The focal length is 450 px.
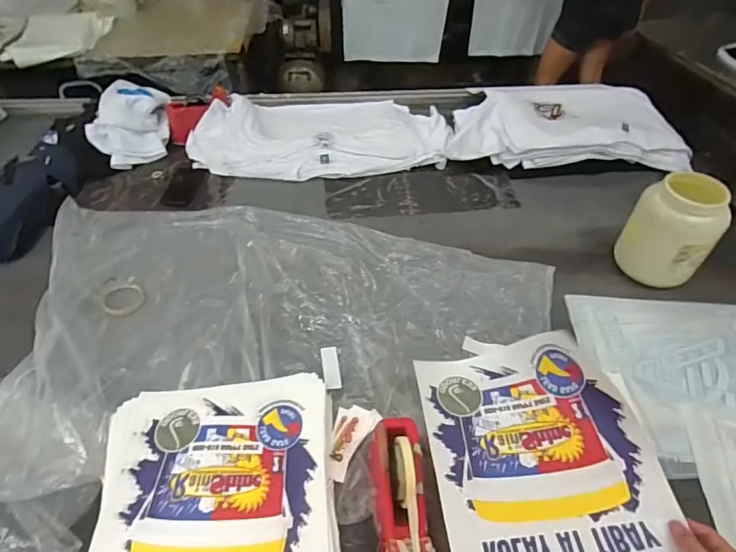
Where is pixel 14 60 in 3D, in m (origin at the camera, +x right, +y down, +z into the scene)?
(-1.562, -0.954, 2.006)

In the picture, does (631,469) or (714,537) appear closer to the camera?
(714,537)

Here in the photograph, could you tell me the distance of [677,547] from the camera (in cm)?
56.6

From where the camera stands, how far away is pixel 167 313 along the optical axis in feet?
3.100

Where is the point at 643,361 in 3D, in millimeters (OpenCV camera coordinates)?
(544, 169, 894)

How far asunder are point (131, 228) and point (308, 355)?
0.600m

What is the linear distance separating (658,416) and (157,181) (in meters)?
1.309

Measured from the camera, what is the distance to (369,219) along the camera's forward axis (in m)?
1.177

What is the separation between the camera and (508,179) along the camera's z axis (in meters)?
1.329

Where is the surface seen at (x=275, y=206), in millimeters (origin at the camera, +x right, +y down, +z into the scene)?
(-248, -186, 1217)

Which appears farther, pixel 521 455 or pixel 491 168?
pixel 491 168

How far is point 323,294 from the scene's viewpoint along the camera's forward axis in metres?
0.986

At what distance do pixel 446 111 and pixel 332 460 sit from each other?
120.5cm

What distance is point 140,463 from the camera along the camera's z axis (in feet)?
2.381

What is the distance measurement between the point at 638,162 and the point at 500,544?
4.074 ft

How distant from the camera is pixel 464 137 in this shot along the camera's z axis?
138.0 cm

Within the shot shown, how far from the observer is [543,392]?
732 mm

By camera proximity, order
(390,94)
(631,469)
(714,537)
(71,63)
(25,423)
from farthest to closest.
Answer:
(71,63), (390,94), (25,423), (631,469), (714,537)

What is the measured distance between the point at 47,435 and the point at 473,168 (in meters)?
1.197

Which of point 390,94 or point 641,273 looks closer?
point 641,273

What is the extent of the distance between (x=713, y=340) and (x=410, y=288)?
630 millimetres

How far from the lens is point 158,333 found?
90.8cm

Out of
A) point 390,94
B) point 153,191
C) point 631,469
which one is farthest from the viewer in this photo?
point 390,94
